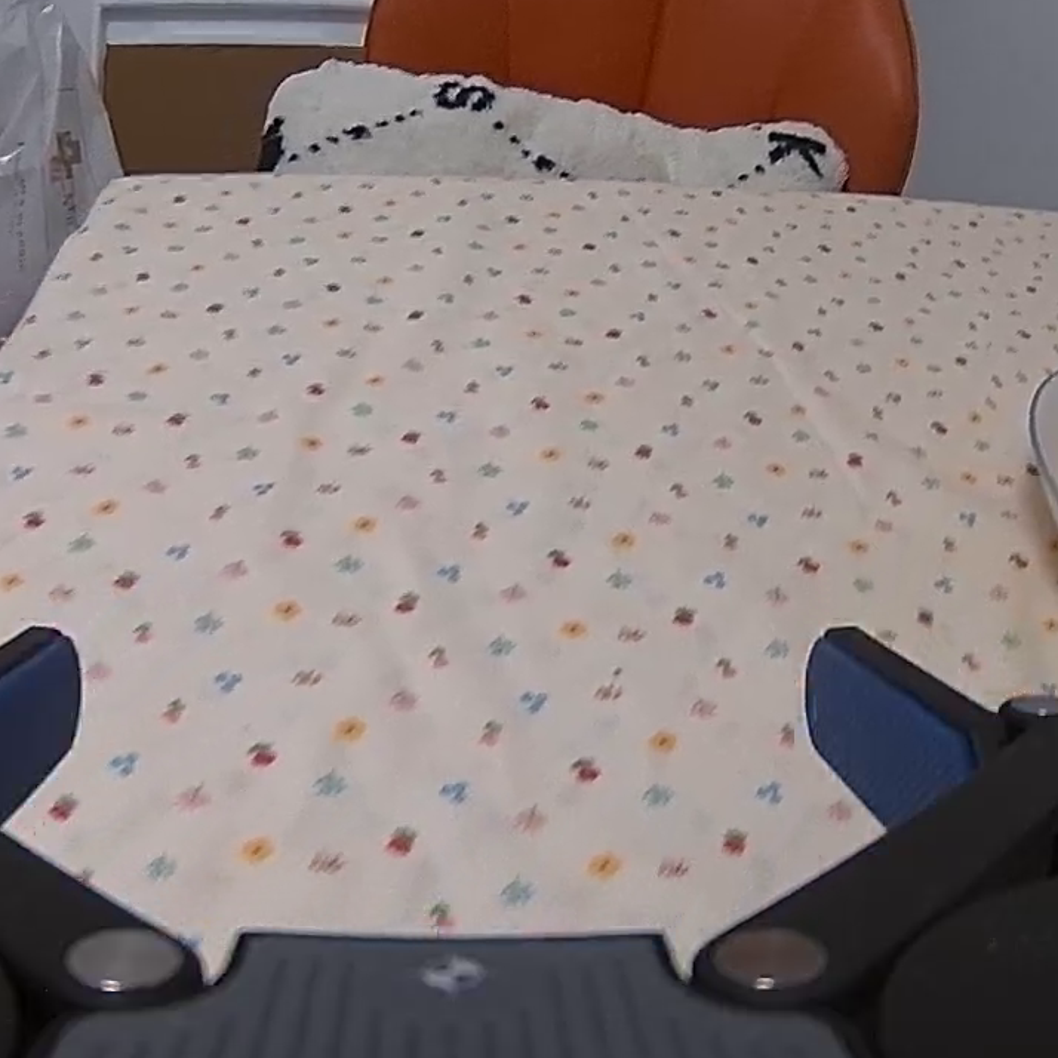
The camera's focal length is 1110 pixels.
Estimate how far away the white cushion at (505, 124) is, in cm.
91.5
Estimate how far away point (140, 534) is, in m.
0.355
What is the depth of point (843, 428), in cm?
44.5
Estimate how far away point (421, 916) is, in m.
0.249
